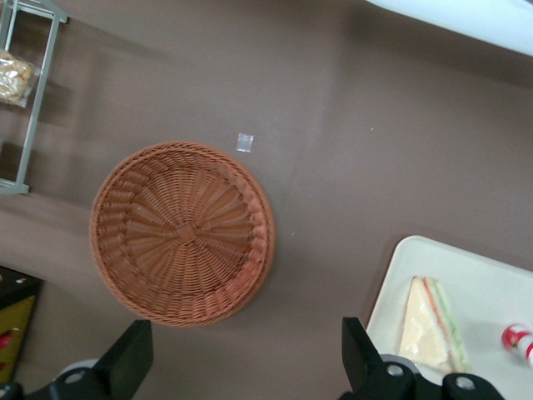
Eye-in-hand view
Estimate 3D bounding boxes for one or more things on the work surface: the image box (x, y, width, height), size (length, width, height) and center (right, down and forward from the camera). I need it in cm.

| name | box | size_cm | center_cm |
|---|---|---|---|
| round wicker basket | [90, 142, 185, 184] | [28.5, 28.2, 5.8] | [-13.3, 5.5, 53.4] |

